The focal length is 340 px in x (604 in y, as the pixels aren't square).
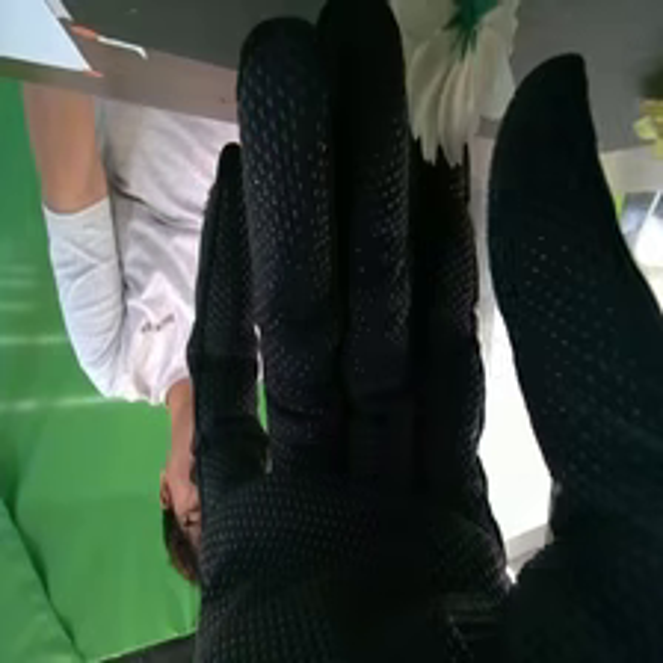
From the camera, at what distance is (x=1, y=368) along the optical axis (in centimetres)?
101.2

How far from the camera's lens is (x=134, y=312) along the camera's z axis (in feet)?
2.365

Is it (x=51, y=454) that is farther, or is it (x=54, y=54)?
(x=51, y=454)

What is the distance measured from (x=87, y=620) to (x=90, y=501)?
0.265 m

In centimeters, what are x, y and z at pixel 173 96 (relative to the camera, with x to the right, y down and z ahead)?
(-13.3, -10.8, 27.4)

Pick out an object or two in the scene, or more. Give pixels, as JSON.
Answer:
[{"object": "white flower", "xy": [457, 93]}]

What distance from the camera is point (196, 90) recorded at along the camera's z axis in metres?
0.259

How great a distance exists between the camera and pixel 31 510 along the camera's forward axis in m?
1.091

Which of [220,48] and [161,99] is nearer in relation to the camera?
[220,48]

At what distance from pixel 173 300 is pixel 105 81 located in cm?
52.7

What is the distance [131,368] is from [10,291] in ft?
1.919

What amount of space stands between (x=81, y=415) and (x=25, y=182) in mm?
441

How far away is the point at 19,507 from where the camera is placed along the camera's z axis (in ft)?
3.524

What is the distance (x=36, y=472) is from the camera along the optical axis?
108.7cm

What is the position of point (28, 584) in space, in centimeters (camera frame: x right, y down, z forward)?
(-102.4, 48.0, 111.1)

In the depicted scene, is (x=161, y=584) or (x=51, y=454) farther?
(x=161, y=584)

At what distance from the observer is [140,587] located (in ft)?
4.283

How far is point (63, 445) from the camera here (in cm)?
111.5
